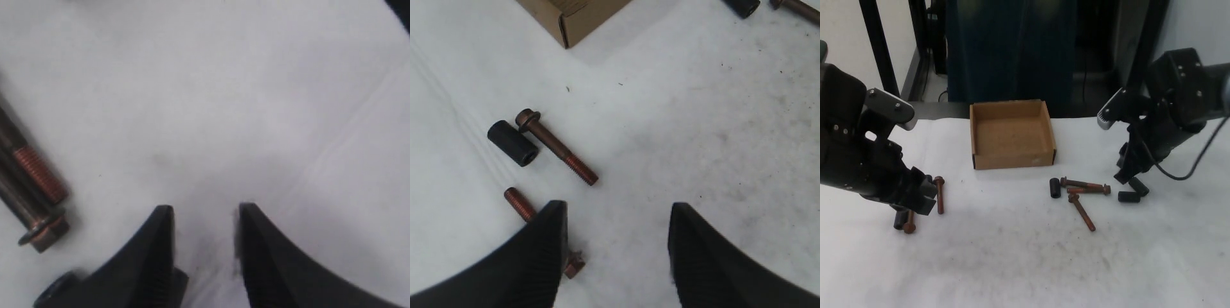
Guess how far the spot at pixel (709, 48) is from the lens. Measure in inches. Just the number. 10.5
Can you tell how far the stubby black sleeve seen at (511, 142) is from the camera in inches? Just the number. 8.7
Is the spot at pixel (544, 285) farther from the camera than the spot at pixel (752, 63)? No.
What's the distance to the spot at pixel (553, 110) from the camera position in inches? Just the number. 9.7
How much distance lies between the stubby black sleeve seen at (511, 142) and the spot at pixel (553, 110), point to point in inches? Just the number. 1.7
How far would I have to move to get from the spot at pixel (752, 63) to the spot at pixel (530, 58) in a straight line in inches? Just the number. 7.2
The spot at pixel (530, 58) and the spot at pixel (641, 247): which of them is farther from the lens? spot at pixel (530, 58)
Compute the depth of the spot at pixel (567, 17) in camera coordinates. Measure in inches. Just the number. 8.8
